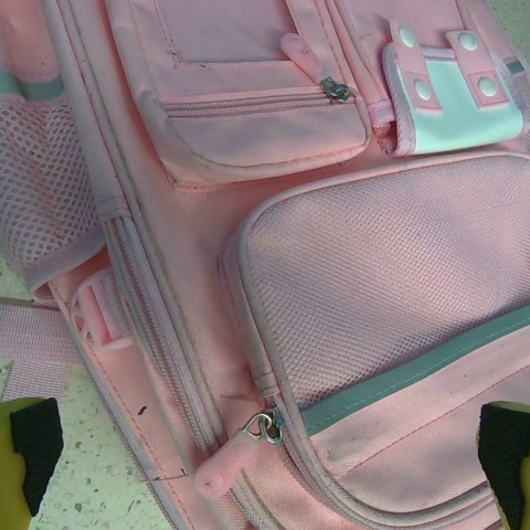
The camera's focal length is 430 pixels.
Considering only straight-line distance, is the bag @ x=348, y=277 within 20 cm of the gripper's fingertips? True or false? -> true
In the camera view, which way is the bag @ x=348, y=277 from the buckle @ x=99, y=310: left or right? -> right
